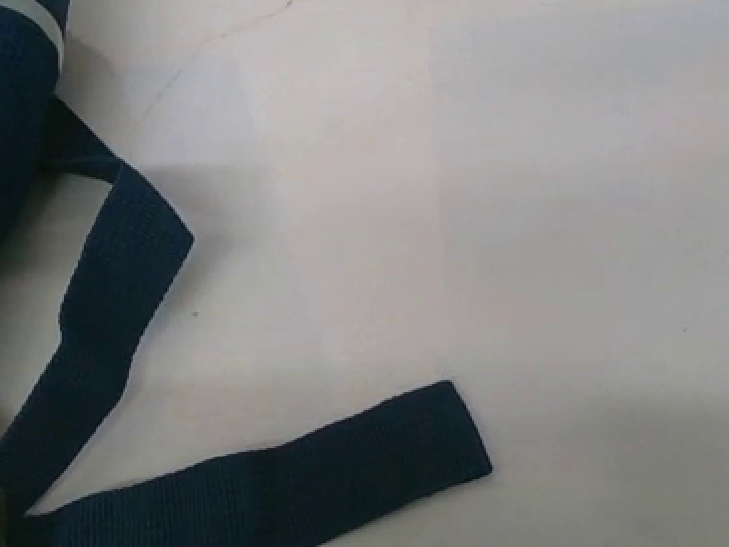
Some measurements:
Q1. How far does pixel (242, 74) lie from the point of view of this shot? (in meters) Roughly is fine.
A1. Pixel (242, 74) sits about 0.27 m away.

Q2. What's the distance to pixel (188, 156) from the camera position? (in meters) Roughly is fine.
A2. 0.25 m.

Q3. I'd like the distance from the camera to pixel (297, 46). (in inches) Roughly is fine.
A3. Its depth is about 11 in.

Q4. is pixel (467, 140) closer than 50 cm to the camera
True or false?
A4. True.

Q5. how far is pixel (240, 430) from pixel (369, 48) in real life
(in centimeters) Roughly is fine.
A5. Approximately 15 cm.

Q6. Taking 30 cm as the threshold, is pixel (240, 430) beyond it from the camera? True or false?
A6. False.

